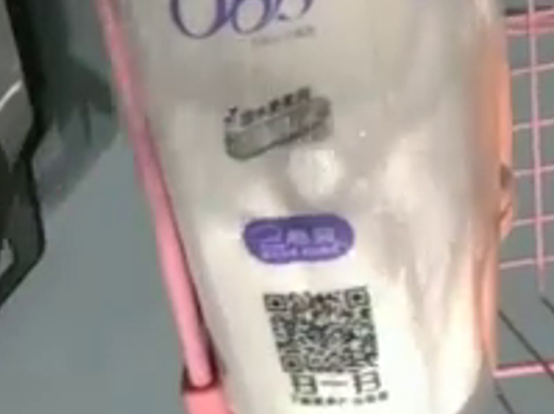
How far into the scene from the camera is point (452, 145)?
0.699 ft

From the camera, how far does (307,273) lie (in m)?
0.211

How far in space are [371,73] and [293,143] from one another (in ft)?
0.072

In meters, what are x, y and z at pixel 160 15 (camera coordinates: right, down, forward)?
(-0.025, -0.040, 0.191)

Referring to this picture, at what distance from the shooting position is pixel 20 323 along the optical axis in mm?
991

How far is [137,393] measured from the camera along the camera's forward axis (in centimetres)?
103.9

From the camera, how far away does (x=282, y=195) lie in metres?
0.203

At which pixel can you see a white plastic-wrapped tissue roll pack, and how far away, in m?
(304, 95), 0.191 m

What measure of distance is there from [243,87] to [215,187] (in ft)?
0.089

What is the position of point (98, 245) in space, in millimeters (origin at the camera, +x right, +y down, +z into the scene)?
(-184, 41, 937)

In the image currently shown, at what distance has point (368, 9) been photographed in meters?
0.187

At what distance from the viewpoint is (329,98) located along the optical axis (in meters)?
0.192

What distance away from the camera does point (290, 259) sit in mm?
210
